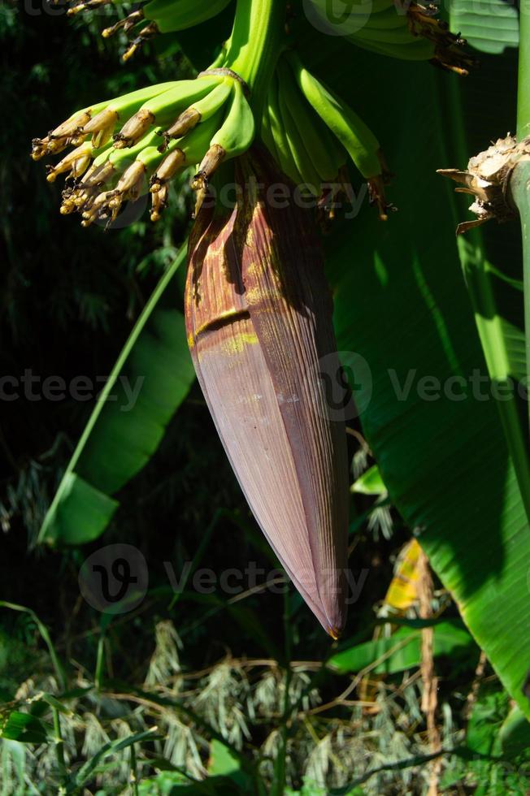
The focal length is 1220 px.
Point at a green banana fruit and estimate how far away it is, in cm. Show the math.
Location: (340, 121)
Edges: (288, 54), (380, 173)
Size in pixels = √((380 − 288)² + (173 − 54)²) = 150 px
True size ≈ 10.7 cm
Depth = focal length × true size / size in pixels = 1220 × 10.7 / 150 = 87.0 cm
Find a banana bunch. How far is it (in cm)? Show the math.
Location: (149, 143)
Edges: (49, 180), (248, 104)
Size in pixels = √((248 − 49)² + (180 − 104)²) = 213 px
True size ≈ 13.9 cm
Depth = focal length × true size / size in pixels = 1220 × 13.9 / 213 = 79.6 cm
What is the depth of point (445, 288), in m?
1.023
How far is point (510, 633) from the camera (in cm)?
99.3
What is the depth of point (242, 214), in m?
0.791
